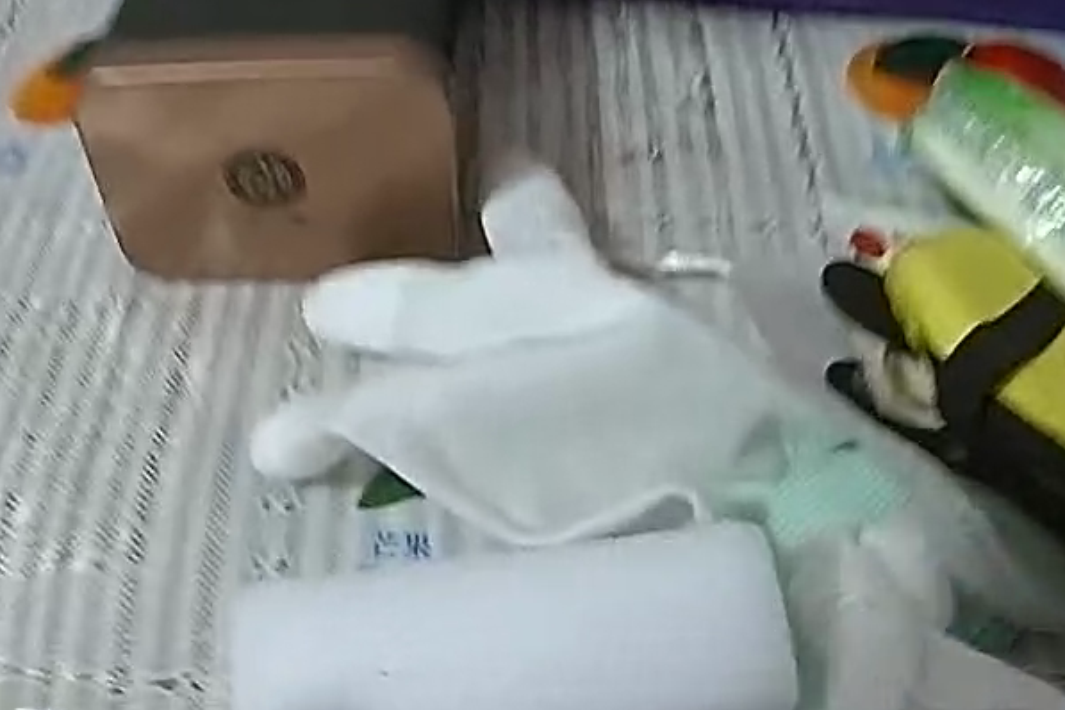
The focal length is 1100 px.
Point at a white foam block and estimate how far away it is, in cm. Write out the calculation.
Pixel: (650, 650)
Edges: (230, 708), (789, 635)
Span in the image = √((789 − 230)² + (708 − 635)²) = 564 px
True span ≈ 8.3 cm
Depth = focal length × true span ÷ span in the image = 1100 × 8.3 ÷ 564 = 16.2 cm
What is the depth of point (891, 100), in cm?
29.6
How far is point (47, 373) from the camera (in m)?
0.234
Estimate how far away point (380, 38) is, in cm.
20.6
